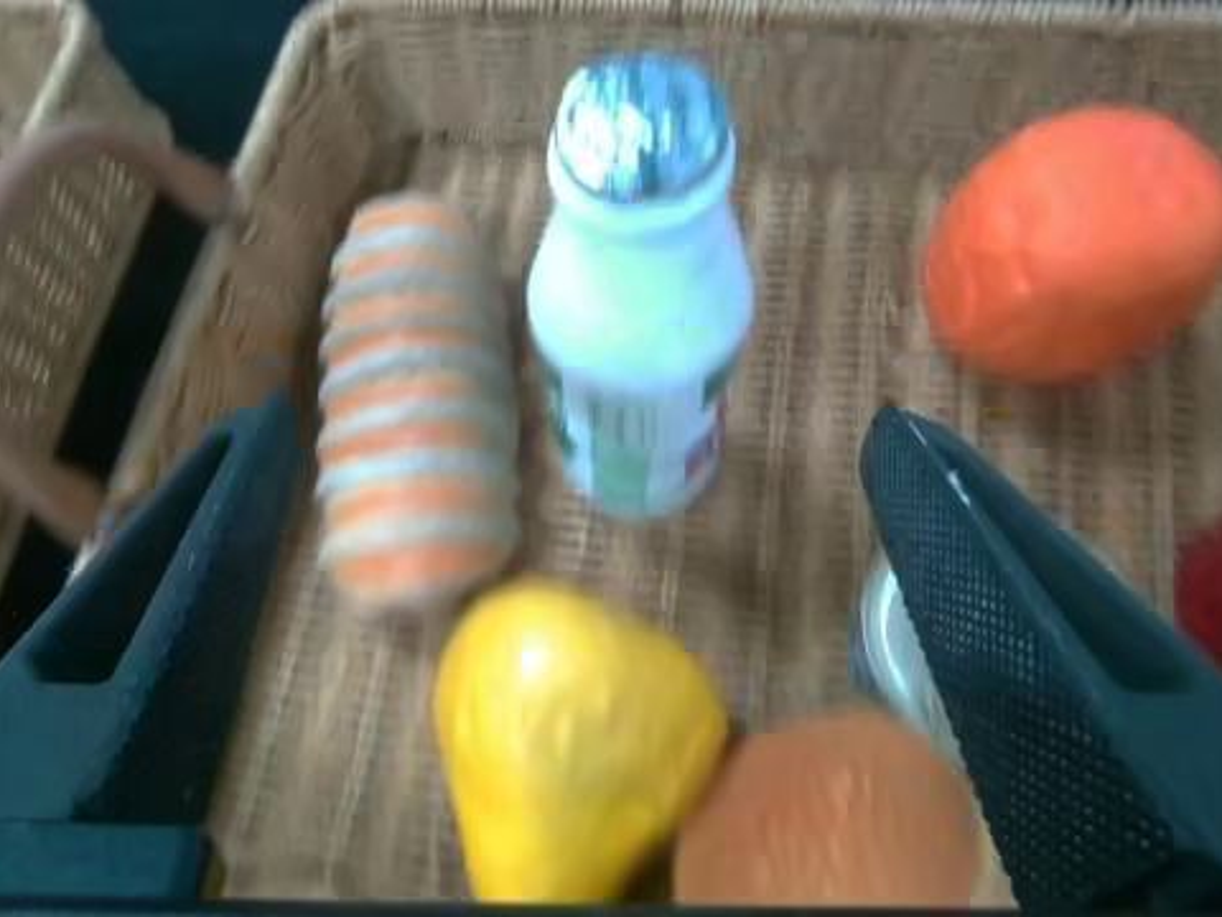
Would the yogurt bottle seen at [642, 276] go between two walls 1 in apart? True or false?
false
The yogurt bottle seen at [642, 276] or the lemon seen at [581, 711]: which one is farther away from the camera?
the lemon
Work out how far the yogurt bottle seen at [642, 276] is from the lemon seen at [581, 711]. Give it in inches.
3.7 in
